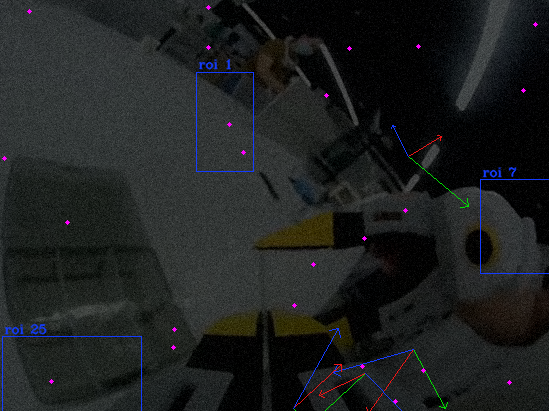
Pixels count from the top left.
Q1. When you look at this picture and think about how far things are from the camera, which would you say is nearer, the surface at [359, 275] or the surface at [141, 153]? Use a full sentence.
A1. Of the surface at [141, 153] and the surface at [359, 275], the one nearer the lens is the surface at [141, 153].

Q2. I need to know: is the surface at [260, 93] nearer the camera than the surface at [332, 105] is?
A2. yes

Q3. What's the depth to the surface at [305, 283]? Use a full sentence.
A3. The camera depth at the surface at [305, 283] is 0.539 m.

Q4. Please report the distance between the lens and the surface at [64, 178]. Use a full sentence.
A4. The camera depth at the surface at [64, 178] is 0.182 m.

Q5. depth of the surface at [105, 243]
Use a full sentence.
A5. The distance from the camera to the surface at [105, 243] is 0.195 m.

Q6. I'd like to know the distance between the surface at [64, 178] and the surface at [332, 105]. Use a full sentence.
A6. In the real scene, the surface at [64, 178] and the surface at [332, 105] are separated by 5.682 m, point to point.

